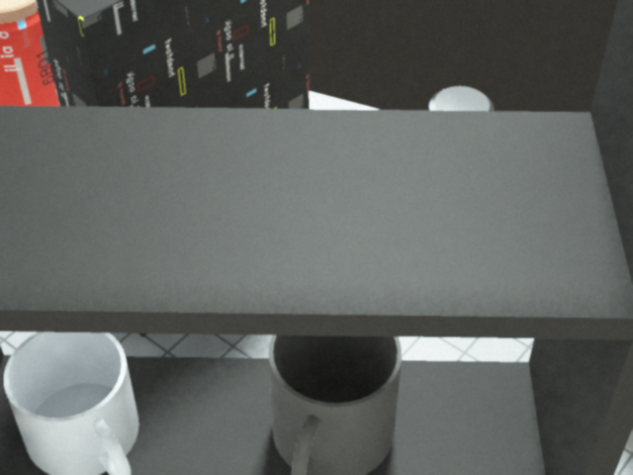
Q: depth from camera for the point at (x=25, y=96)
Answer in millimetres. Leave out the unit.
A: 1015
Q: Give an estimate of the distance between the point at (x=25, y=96) and the mug near (x=69, y=390). Answer in millimetres. Leave out the unit.
A: 329
Q: How far from the point at (x=354, y=372) is the point at (x=3, y=364)? Answer in millimetres. Leave out the unit.
A: 276
Q: From the camera's point of view, which is nearer: the point at (x=390, y=367) or the point at (x=152, y=240)?
A: point at (x=152, y=240)
Q: Which has the larger depth value, the point at (x=312, y=6) or the mug near (x=69, y=390)?
A: point at (x=312, y=6)
Q: Quick check: how far is the point at (x=152, y=240) from the point at (x=536, y=387)? Answer in millimetres. Leave out the unit.
A: 361
Q: If I'm looking through this camera, how far away is the point at (x=3, y=364)? Answer in millimetres. Leave out the unit.
A: 842
